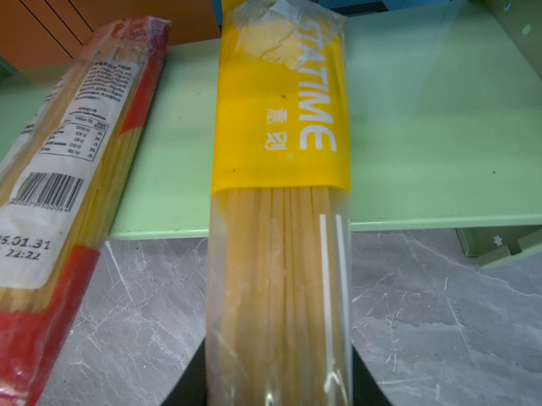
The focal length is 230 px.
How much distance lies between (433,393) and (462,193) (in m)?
0.166

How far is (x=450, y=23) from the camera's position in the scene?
180 mm

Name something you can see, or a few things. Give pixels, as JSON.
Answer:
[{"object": "yellow-ended clear spaghetti bag", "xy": [280, 140]}]

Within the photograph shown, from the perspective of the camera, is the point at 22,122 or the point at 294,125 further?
the point at 22,122

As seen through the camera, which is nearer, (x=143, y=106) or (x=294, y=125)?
(x=294, y=125)

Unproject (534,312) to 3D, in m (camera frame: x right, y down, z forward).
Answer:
(0.231, 0.090, 0.193)

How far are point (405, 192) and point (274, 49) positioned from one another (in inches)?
4.17

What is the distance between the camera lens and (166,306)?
10.13 inches

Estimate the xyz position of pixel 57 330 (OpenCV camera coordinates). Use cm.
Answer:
(-10.8, 6.0, 12.2)

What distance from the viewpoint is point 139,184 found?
16.8 centimetres

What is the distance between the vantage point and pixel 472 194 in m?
0.121

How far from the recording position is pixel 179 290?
262 millimetres

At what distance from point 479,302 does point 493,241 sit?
0.185 ft

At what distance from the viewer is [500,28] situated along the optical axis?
6.59 inches

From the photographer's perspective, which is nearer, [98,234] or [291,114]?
[291,114]

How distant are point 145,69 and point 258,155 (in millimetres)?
162

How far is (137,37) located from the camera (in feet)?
0.666

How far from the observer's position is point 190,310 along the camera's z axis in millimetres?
251
